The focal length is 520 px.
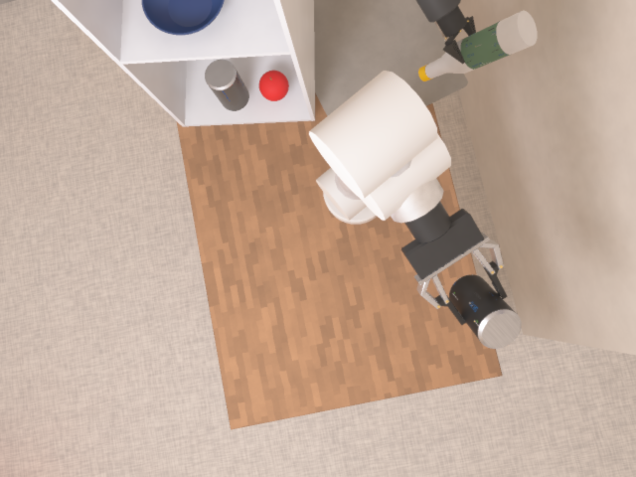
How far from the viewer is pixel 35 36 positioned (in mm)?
2100

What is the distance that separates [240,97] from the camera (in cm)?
110.9

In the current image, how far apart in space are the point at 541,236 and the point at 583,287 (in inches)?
9.13

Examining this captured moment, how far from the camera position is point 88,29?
0.77m

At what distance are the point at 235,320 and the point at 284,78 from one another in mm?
530

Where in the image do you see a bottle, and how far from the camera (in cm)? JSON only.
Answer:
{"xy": [486, 46], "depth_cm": 90.8}

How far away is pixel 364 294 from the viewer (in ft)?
3.56

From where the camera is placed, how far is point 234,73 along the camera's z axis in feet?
3.41

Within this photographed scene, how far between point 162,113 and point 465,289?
1.56 metres

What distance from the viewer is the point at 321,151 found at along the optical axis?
2.115ft

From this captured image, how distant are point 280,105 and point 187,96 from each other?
0.22m

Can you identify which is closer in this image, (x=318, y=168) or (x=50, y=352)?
(x=318, y=168)

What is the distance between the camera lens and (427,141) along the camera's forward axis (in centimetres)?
60.3

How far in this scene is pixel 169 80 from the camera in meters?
1.08

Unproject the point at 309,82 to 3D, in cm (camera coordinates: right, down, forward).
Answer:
(-1.7, -31.5, 104.6)

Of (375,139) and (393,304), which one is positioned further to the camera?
(393,304)

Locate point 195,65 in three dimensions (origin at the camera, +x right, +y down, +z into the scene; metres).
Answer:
(-0.281, -0.397, 1.182)

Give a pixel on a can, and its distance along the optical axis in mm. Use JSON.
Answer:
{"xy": [227, 84], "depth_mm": 1037}

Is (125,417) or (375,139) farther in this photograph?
(125,417)
